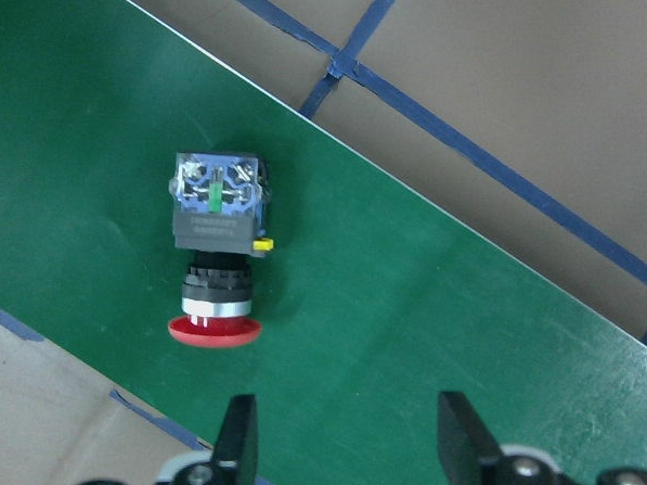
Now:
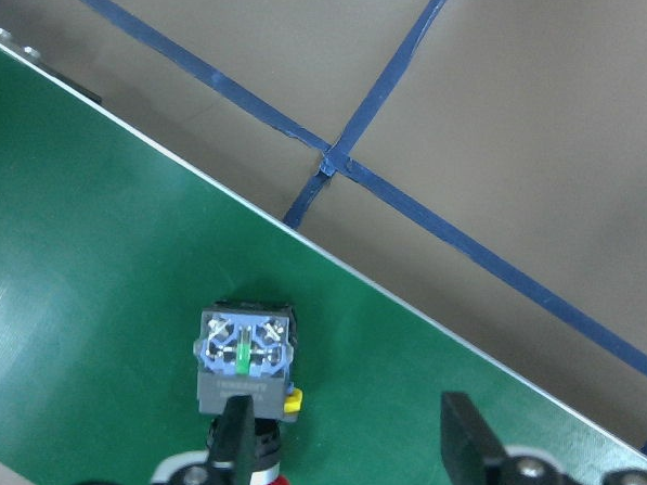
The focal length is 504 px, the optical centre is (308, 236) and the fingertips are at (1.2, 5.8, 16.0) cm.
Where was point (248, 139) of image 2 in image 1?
[258, 42]
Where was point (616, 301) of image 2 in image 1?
[613, 207]
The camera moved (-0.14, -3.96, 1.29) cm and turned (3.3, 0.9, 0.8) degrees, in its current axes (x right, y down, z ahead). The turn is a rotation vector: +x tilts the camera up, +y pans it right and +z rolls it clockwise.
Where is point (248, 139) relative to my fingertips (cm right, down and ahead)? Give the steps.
Match in image 1: (258, 42)
Lens distortion: small
With the camera's turn undone = (258, 42) rotated by (-3.3, -0.9, -0.8) degrees = (249, 75)
Disparity in y = 75 - 139 = -64 px
Pixels from centre = 75 - 236 = -161 px
Depth = (focal length · move down - pixels from centre · move ahead) / disparity = (504 · (-3.96) - (-161) · 1.29) / (-64) = (-1995.84 - (-207.69)) / (-64) = -1788.15 / (-64) = 27.9 cm
Right of the camera = (x - centre x) · depth / focal length = (248 - 308) · 27.9 / 504 = -3.3 cm
Down from the camera = (y - centre y) · depth / focal length = (139 - 236) · 27.9 / 504 = -5.4 cm
From the fingertips = (right, down, depth) - fingertips = (-3.3, -5.4, 27.9) - (1.2, 5.8, 16.0) = (-4.5, -11.2, 11.9) cm
Between the fingers? no
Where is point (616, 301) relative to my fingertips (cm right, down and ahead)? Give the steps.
Match in image 1: (613, 207)
Lens distortion: small
With the camera's turn undone = (613, 207) rotated by (-3.3, -0.9, -0.8) degrees = (601, 232)
Disparity in y = 232 - 301 = -69 px
Pixels from centre = 232 - 236 = -4 px
Depth = (focal length · move down - pixels from centre · move ahead) / disparity = (504 · (-3.96) - (-4) · 1.29) / (-69) = (-1995.84 - (-5.16)) / (-69) = -1990.68 / (-69) = 28.9 cm
Right of the camera = (x - centre x) · depth / focal length = (616 - 308) · 28.9 / 504 = 17.7 cm
Down from the camera = (y - centre y) · depth / focal length = (301 - 236) · 28.9 / 504 = 3.7 cm
From the fingertips = (right, down, depth) - fingertips = (17.7, 3.7, 28.9) - (1.2, 5.8, 16.0) = (16.5, -2.1, 12.9) cm
Between the fingers? no
